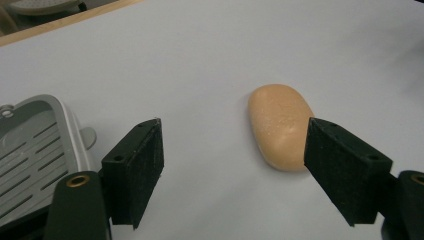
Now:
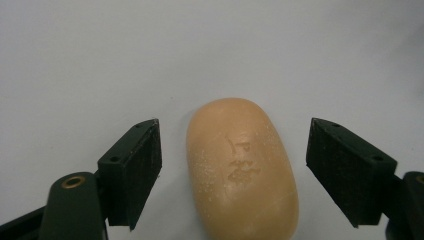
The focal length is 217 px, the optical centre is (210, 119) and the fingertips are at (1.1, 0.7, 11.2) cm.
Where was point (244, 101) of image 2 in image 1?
[284, 86]
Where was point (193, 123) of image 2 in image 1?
[250, 103]
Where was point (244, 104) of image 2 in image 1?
[285, 88]
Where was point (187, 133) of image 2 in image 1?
[246, 111]
